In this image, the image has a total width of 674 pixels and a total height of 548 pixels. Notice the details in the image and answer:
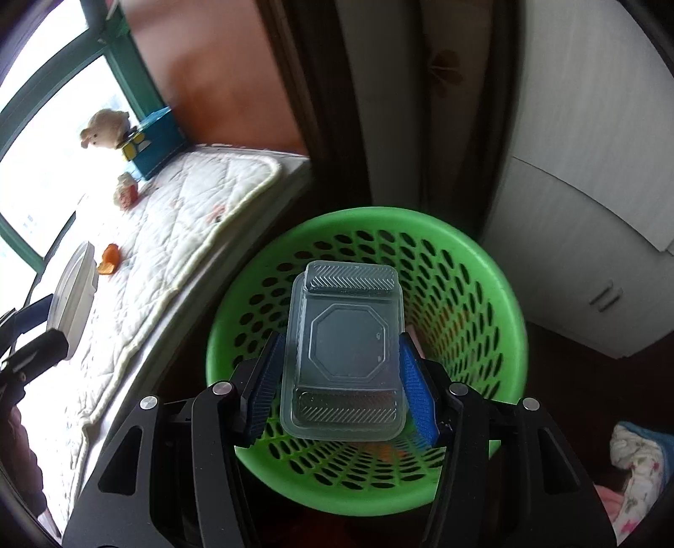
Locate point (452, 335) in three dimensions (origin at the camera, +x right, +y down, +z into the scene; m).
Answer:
(0.137, 0.077, 0.287)

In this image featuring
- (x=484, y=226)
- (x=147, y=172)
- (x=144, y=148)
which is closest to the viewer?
(x=144, y=148)

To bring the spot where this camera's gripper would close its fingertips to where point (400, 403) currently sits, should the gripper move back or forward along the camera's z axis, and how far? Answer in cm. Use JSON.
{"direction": "back", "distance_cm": 3.6}

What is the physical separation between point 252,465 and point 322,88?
1.108 feet

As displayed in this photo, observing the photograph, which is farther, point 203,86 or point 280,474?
point 203,86

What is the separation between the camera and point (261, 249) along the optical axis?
0.264 meters

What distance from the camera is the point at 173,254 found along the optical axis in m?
0.223

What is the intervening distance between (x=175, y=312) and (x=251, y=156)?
0.672 ft

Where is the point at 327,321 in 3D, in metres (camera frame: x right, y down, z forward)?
(-0.005, 0.020, 0.106)

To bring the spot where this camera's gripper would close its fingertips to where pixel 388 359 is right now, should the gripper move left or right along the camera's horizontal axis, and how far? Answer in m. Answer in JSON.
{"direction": "right", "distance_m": 0.019}

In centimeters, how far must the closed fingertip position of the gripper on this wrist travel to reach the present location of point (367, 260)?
18.4

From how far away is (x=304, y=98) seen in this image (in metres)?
0.208

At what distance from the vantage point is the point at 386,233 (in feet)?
0.876

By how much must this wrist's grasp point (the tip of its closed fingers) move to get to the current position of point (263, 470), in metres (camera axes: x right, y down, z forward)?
(-0.057, 0.110, 0.015)

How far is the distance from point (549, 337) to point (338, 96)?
819 mm

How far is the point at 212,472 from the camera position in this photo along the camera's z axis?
1.52 inches

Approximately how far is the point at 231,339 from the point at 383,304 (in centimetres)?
17.5

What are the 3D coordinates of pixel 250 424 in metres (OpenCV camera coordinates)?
(-0.027, 0.045, 0.065)

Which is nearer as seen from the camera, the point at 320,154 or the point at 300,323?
the point at 300,323

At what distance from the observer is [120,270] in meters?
0.241

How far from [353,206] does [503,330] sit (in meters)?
0.259

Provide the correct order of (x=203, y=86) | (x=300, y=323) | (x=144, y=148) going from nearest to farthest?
(x=300, y=323) < (x=203, y=86) < (x=144, y=148)

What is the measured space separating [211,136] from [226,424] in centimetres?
40.5

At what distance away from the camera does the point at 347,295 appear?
4.31 inches

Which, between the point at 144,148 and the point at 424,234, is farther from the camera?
the point at 144,148

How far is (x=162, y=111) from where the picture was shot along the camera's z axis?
0.354 meters

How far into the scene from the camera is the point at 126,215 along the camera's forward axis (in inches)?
12.60
